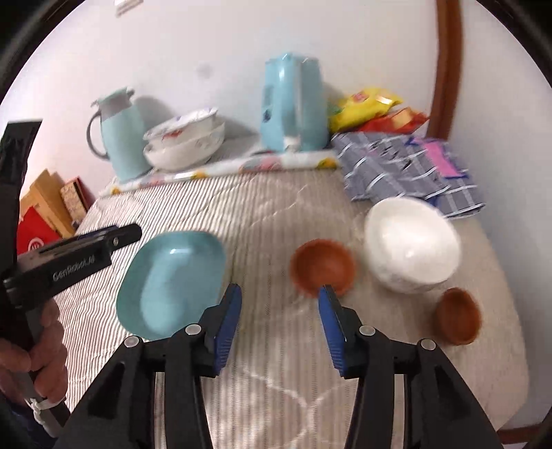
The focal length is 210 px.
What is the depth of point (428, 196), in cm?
27.5
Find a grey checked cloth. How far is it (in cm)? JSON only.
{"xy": [382, 165], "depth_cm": 28.3}
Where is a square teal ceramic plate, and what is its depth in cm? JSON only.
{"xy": [173, 278], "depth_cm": 24.3}
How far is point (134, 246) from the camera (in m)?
0.301
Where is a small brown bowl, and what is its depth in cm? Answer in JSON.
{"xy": [321, 262], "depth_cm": 24.3}
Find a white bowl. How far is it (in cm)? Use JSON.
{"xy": [411, 244], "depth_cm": 23.3}
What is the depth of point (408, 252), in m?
0.232
